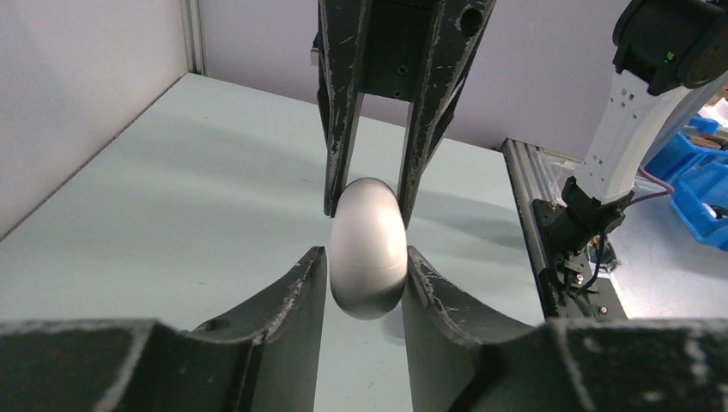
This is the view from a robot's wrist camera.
At what distance from the camera does the case at (369, 249) appear, in inches? Answer in a sentence. Answer: That's 4.5 in.
Depth estimate for the point at (455, 292), please. [inches] Tell me briefly. Answer: 3.8 in.
Determine whether the point at (530, 315) is located at a distance greater than 13 in from the camera. Write 1 for yes and 0 for no. Answer: 1
Compared with the point at (636, 299), is the point at (302, 85) farther from the camera? Write 1 for yes and 0 for no. Answer: 1
The point at (554, 269) vs the point at (518, 70), which is nearer the lens? Answer in a sentence. Answer: I'd say the point at (554, 269).
Report the depth value at the point at (646, 263). [inches] Tell me briefly. Answer: Estimated at 26.1 in.
Any idea how far the point at (455, 292) is from the point at (636, 299), in inches? Tell me briefly. Answer: Close to 26.1 in.
Determine the distance from the point at (554, 269) to the case at (369, 249). [inches] Answer in a sentence. Answer: The distance is about 22.5 in.
